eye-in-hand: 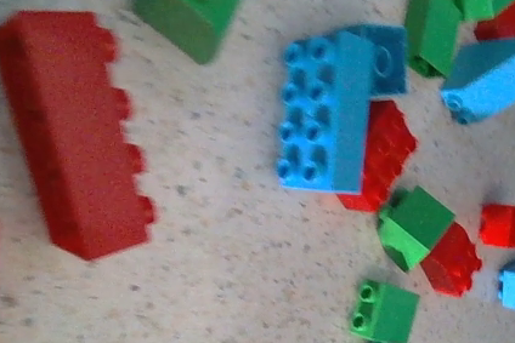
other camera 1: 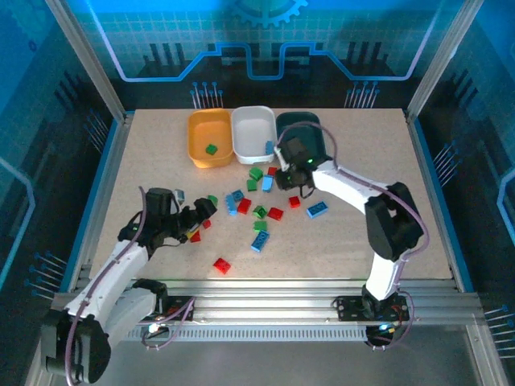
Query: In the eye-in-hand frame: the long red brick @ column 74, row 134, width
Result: 33 millimeters
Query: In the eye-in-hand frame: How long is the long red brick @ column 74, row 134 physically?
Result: 62 millimeters
